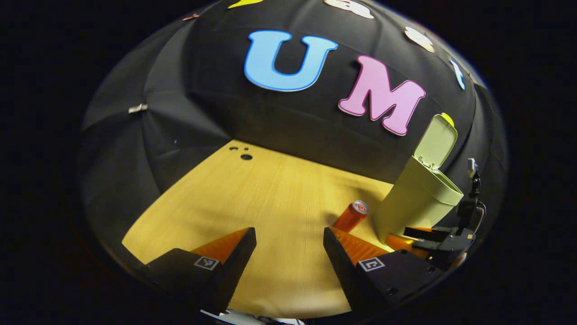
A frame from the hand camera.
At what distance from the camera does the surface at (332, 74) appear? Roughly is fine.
around 0.42 m

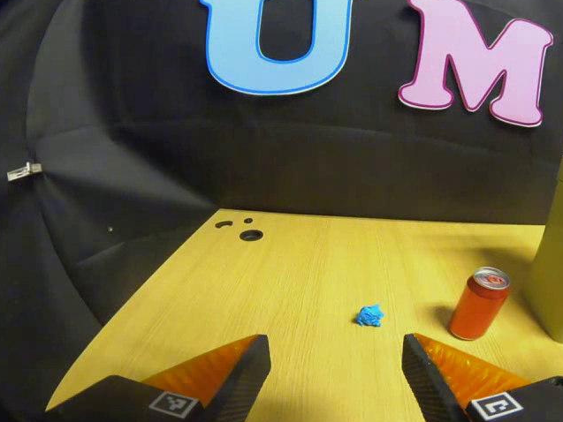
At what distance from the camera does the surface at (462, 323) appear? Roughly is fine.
around 0.30 m

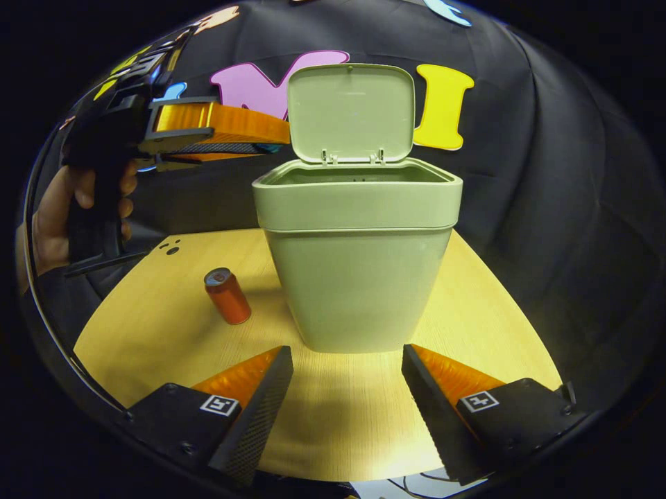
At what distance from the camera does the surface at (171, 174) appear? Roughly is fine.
around 0.54 m

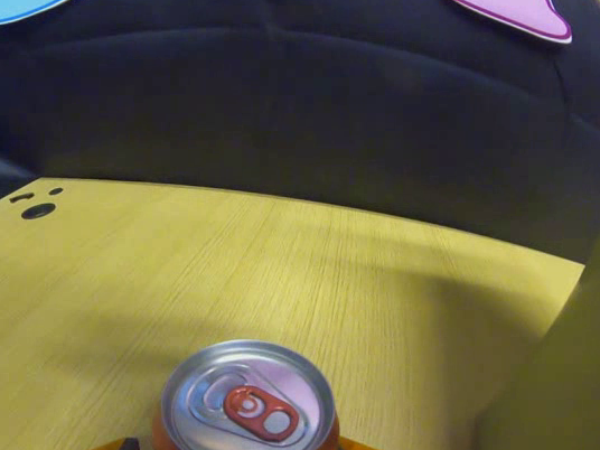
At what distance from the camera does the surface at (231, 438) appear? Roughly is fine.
around 0.08 m

